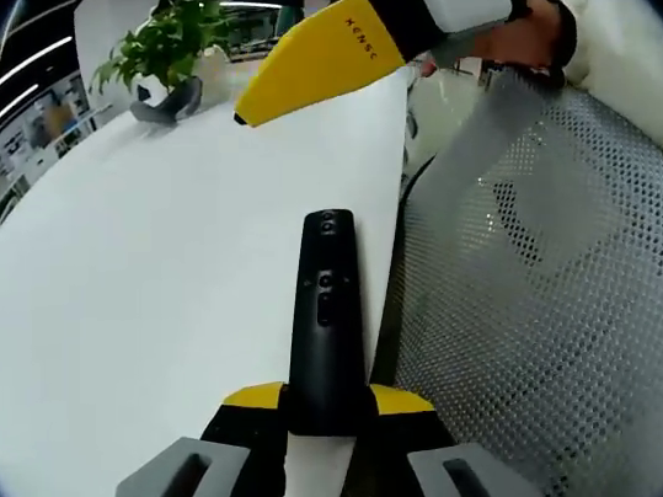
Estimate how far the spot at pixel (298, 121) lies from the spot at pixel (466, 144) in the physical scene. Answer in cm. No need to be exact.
29 cm

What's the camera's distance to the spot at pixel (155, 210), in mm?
230 mm

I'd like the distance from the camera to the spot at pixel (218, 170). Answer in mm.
275 mm

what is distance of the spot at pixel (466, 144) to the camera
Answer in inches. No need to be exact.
6 in

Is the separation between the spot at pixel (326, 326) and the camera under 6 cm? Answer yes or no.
no

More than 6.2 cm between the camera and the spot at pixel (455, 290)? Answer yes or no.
yes

